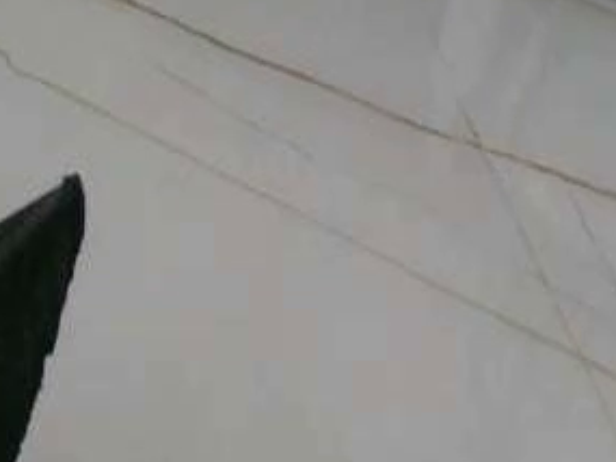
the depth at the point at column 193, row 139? 34.4 centimeters.
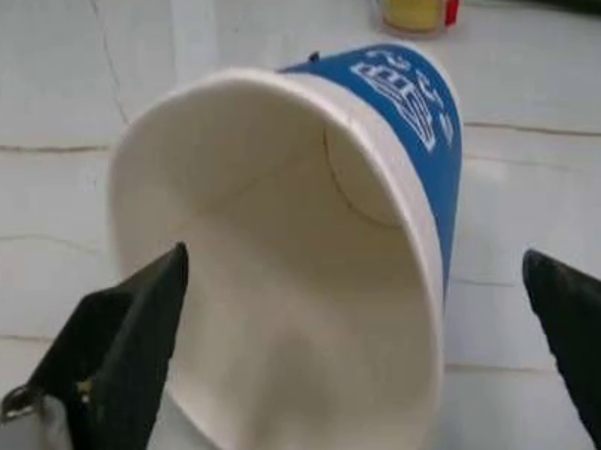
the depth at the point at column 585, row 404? 10.2 centimeters.
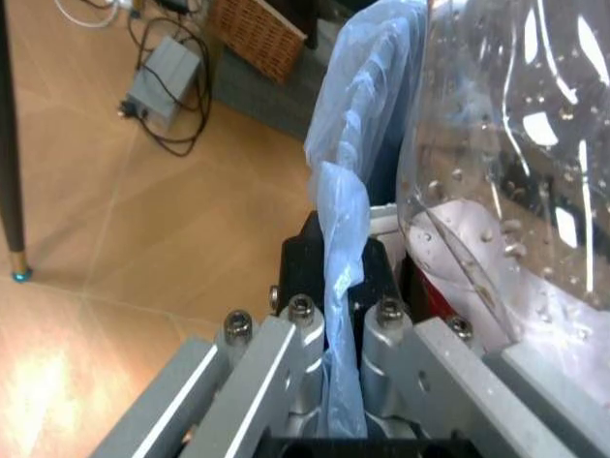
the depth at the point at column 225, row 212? 98.7 centimeters.
